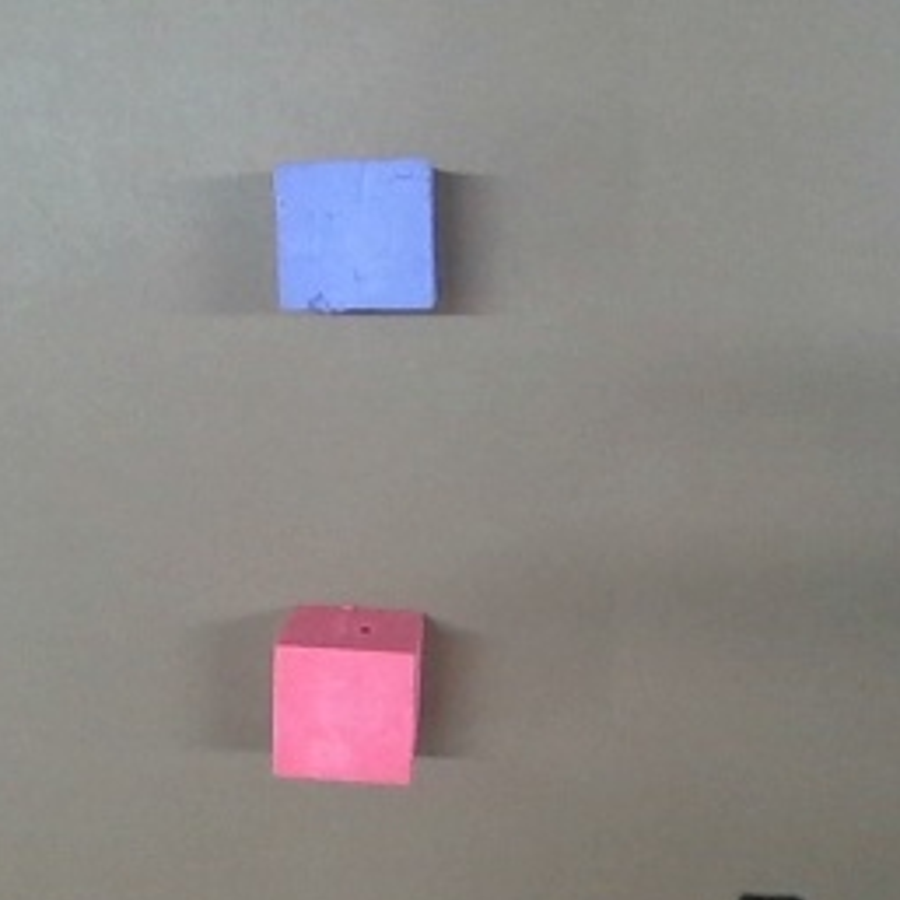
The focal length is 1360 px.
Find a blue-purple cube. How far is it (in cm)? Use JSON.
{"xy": [358, 243], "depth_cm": 54.2}
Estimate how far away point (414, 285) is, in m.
0.544
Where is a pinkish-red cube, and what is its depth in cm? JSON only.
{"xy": [348, 695], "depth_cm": 57.4}
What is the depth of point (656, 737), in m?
0.631
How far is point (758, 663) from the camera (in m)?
0.623
